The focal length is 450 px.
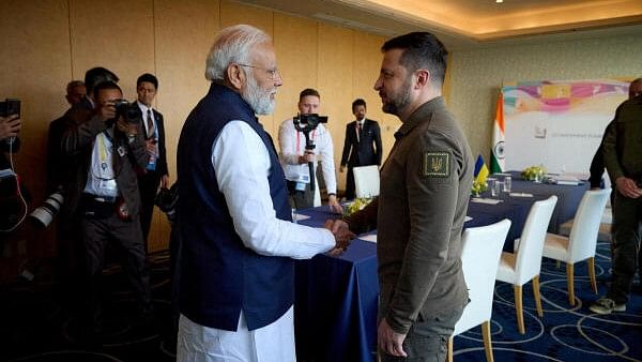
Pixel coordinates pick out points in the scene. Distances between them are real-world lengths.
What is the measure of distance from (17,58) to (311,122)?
2728 millimetres

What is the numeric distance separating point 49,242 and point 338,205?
111 inches

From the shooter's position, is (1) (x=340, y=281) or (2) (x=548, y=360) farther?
(2) (x=548, y=360)

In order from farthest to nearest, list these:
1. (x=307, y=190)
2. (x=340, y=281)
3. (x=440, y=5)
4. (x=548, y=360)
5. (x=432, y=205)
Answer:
(x=440, y=5)
(x=307, y=190)
(x=548, y=360)
(x=340, y=281)
(x=432, y=205)

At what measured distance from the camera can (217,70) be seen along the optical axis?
4.40ft

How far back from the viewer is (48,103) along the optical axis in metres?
3.99

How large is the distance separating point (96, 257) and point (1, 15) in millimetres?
2363

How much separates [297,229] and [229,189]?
0.25 metres

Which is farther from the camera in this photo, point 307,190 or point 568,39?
point 568,39

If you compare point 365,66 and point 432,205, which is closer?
point 432,205

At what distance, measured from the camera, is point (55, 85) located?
4012 millimetres

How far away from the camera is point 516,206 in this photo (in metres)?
3.59

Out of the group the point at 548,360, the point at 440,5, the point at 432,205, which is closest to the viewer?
the point at 432,205

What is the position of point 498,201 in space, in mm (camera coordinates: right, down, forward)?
(1503, 177, 3779)

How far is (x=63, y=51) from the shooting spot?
159 inches

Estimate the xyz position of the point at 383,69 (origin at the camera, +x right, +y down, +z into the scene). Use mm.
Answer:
(194, -347, 1384)

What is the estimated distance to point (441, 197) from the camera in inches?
47.3

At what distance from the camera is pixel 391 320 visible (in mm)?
1313

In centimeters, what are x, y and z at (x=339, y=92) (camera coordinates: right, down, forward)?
(29, -137, 692)

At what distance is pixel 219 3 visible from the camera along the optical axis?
5.14 m

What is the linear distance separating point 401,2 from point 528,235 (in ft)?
15.4

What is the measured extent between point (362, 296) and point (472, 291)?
63 cm

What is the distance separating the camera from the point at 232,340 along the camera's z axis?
53.4 inches
